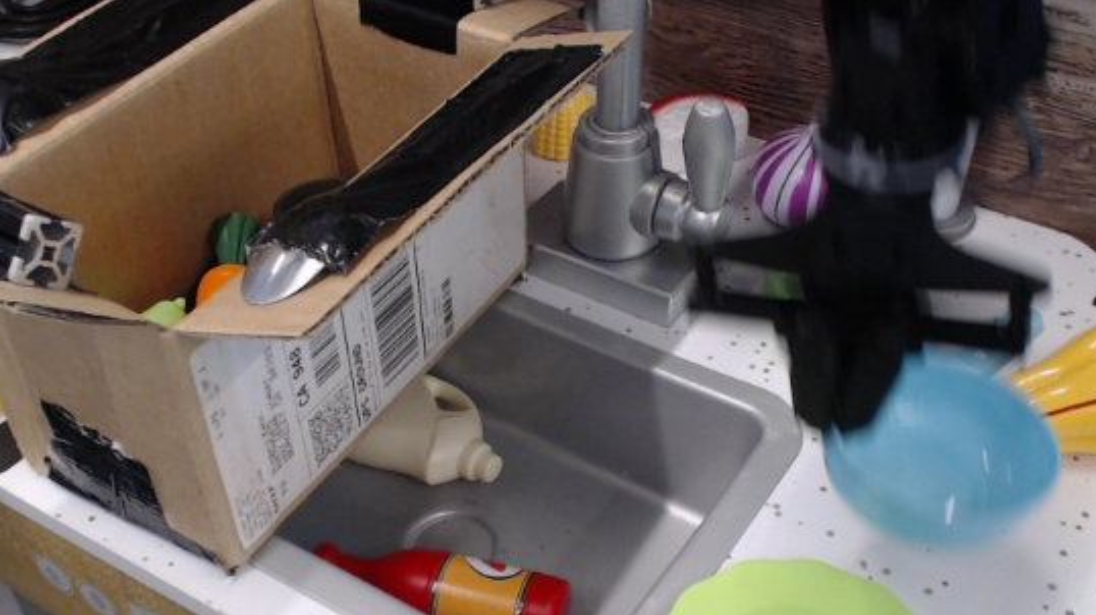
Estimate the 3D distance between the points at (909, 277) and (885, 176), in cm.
4.4
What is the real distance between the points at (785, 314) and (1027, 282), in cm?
7.0
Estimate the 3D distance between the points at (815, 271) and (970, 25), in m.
0.09
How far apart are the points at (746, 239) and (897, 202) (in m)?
0.05
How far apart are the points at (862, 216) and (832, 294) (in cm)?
4.3
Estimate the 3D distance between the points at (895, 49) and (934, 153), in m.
0.03
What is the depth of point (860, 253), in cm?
34.4
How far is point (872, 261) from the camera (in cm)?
34.5
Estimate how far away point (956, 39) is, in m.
0.29
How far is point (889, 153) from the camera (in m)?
0.32
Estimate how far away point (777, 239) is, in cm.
36.4
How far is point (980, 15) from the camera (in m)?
0.28
